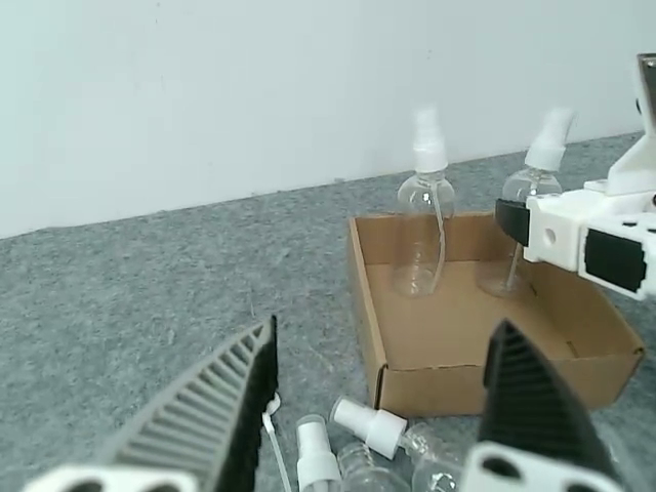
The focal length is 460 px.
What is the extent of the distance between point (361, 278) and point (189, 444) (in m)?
0.243

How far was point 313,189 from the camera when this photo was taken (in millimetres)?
524

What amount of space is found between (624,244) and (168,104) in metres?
0.380

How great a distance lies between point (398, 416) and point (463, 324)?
0.354 ft

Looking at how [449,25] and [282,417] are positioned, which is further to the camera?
[449,25]

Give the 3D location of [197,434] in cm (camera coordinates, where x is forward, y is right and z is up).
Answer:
(8.4, -2.3, -3.4)

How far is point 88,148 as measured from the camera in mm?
430

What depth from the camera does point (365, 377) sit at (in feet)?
1.023

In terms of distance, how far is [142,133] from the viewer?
438 millimetres

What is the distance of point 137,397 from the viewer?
0.300 meters

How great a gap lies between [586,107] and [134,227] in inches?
22.16

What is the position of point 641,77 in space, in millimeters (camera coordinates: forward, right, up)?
(219, 149, 81)

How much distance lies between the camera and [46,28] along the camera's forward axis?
1.209 feet

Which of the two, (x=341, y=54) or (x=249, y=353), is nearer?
(x=249, y=353)

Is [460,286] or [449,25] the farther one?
[449,25]

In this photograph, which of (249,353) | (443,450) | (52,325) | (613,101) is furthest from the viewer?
(613,101)

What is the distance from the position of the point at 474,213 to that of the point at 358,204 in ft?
0.474

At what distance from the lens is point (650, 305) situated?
36.4 centimetres

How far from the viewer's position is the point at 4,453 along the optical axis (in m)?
0.269

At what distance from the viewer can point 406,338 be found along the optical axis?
340mm

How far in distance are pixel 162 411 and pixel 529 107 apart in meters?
0.588

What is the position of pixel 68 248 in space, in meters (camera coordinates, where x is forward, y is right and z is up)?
(0.431, -0.240, -0.001)

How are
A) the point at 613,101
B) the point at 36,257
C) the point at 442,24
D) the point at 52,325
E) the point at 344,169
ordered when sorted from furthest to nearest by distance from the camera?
1. the point at 613,101
2. the point at 344,169
3. the point at 442,24
4. the point at 36,257
5. the point at 52,325
